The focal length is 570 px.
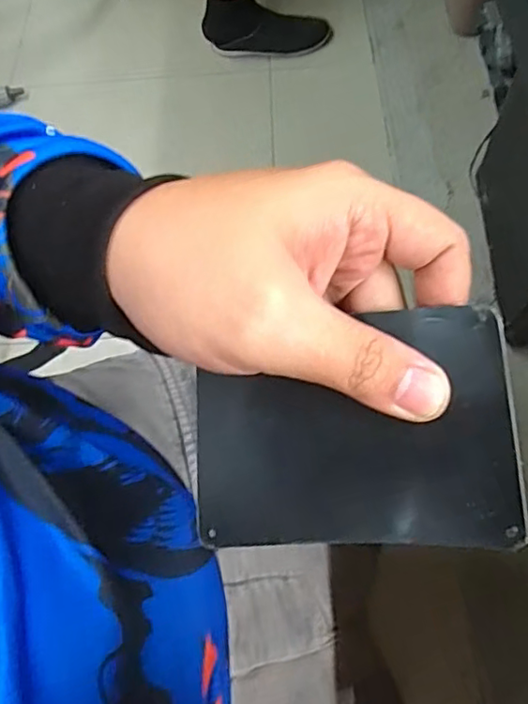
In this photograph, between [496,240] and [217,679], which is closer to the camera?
[217,679]

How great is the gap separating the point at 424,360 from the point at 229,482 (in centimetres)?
7.5

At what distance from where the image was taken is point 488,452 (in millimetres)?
174

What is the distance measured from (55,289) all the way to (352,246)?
0.114 m

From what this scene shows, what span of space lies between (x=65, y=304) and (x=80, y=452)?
0.342 ft

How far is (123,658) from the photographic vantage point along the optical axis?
0.260m

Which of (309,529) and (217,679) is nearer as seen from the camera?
(309,529)

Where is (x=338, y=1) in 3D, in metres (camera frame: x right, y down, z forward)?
(0.182, -0.863, 1.226)

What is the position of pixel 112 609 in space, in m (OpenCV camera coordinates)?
(-0.059, 0.096, 0.262)

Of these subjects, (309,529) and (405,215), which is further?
(309,529)

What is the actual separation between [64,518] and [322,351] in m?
0.156

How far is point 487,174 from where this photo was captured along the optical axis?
945 millimetres

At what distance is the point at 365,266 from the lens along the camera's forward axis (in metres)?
0.180

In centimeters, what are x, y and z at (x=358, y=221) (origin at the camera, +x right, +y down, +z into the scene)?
(2.9, -4.1, 16.8)

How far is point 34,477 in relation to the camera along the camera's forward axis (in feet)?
0.860

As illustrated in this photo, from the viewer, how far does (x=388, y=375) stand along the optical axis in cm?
17.1

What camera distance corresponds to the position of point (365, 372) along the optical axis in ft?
0.553

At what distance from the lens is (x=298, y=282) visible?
0.159 metres

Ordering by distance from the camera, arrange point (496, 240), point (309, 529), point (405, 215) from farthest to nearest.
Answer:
point (496, 240) → point (309, 529) → point (405, 215)

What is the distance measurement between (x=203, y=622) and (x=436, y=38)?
4.039 feet

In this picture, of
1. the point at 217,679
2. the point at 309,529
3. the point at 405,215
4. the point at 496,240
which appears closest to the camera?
the point at 405,215

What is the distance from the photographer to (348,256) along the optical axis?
0.176 m

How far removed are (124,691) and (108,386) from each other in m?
0.230
